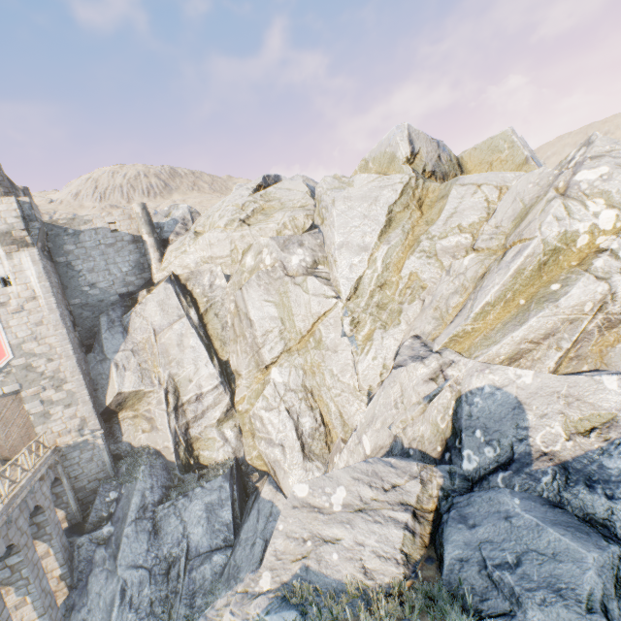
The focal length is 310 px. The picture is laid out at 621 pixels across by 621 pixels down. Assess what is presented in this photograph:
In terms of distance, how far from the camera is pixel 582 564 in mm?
4305

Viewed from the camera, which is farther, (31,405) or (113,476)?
(113,476)

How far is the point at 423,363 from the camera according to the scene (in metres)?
9.96

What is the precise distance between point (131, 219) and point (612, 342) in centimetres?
2732

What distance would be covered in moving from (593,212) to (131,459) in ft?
82.1

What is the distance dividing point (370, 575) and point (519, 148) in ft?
68.5

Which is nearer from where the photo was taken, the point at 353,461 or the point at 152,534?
the point at 353,461

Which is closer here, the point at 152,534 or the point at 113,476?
the point at 152,534

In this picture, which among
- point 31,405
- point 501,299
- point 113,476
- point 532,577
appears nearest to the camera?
point 532,577

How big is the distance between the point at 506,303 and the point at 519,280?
720 mm

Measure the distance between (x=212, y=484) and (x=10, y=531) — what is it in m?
8.15

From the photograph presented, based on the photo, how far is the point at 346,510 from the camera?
22.2ft

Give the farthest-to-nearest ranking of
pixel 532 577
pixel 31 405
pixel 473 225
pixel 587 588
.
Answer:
pixel 31 405 > pixel 473 225 > pixel 532 577 > pixel 587 588

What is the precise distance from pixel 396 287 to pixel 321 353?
4806mm

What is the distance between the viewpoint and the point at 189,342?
2059cm

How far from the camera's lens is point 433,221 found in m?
15.3

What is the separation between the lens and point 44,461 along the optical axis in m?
16.7

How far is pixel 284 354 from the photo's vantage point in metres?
16.8

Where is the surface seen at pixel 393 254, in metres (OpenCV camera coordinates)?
(4.01, -2.70, 15.01)

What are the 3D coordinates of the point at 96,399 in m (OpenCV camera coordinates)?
(-14.28, 5.92, 20.72)

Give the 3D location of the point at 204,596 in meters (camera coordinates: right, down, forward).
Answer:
(-4.87, 13.11, 14.24)

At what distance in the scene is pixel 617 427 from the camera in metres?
5.49

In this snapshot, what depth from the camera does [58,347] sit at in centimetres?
1894
